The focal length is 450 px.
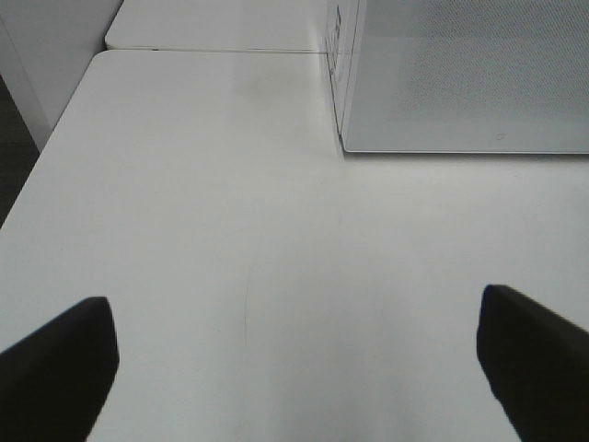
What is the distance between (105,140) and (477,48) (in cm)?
42.8

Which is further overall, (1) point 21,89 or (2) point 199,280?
(1) point 21,89

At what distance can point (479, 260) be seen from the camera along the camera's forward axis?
0.447 metres

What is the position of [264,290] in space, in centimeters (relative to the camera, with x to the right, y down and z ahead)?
(-2.6, 8.3, 41.9)

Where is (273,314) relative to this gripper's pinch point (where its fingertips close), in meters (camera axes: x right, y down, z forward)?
(-0.017, 0.069, 0.282)

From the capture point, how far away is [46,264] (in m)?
0.433

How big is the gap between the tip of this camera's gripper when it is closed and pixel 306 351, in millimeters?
276

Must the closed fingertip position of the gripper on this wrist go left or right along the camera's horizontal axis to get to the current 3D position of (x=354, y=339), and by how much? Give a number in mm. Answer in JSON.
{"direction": "right", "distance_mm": 53}

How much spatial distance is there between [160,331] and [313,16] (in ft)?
1.979

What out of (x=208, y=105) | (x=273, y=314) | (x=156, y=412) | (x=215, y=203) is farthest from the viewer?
(x=208, y=105)

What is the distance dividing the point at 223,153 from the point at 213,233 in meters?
0.123

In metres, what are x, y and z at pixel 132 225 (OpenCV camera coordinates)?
(-0.165, 0.025, 0.468)

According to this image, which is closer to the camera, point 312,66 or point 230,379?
point 230,379

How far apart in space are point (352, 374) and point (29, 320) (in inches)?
10.92

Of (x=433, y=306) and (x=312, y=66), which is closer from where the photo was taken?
(x=433, y=306)

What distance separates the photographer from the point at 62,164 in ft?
1.728

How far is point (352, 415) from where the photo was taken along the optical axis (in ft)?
1.136

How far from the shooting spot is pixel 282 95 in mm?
629

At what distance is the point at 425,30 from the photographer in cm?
42.2

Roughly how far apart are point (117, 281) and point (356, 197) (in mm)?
258

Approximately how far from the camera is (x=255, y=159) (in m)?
0.540

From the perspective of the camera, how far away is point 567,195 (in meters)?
0.509

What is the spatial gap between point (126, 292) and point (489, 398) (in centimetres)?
31.7

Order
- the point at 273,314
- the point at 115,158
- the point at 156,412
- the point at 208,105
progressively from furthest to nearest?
the point at 208,105, the point at 115,158, the point at 273,314, the point at 156,412

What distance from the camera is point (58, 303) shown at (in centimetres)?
40.5

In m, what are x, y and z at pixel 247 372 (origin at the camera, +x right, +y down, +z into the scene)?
(-0.037, 0.138, 0.367)

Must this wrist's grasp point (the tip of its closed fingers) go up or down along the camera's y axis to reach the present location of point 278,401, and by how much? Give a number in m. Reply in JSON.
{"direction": "down", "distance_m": 0.122}
